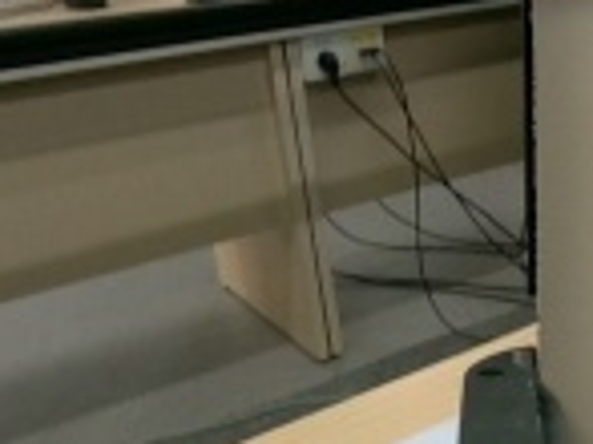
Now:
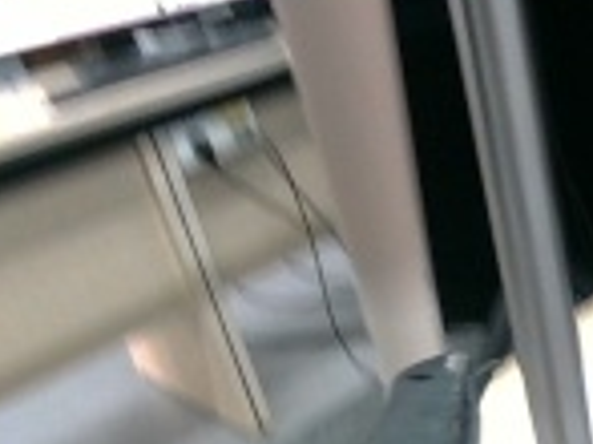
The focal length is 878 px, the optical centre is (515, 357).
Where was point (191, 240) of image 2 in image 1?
[300, 152]
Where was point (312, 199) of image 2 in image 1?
[424, 136]
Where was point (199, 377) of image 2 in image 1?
[280, 295]
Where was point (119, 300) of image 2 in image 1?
[220, 197]
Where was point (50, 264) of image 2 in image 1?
[162, 148]
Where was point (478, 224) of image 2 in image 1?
hidden
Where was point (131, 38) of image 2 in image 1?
out of view
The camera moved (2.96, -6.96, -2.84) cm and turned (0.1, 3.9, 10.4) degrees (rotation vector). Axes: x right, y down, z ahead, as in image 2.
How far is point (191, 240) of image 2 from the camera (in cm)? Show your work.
Match in image 1: (300, 152)
Lens distortion: small
Without the rotation = (300, 152) rotated by (-0.1, -3.9, -10.4) degrees = (202, 198)
Shift in y = 198 - 240 = -42 px
Pixels from centre = 198 - 357 = -159 px
Depth = (focal length * move down - pixels from centre * move ahead) / shift = (878 * (-6.96) - (-159) * (-2.84)) / (-42) = (-6110.88 - 451.56) / (-42) = -6562.44 / (-42) = 156.2 cm
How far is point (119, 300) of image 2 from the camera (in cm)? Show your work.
Match in image 1: (220, 197)
Lens distortion: small
Without the rotation = (220, 197) rotated by (-0.1, -3.9, -10.4) degrees = (127, 257)
Shift in y = 257 - 300 = -43 px
Pixels from centre = 257 - 357 = -100 px
Depth = (focal length * move down - pixels from centre * move ahead) / shift = (878 * (-6.96) - (-100) * (-2.84)) / (-43) = (-6110.88 - 284) / (-43) = -6394.88 / (-43) = 148.7 cm
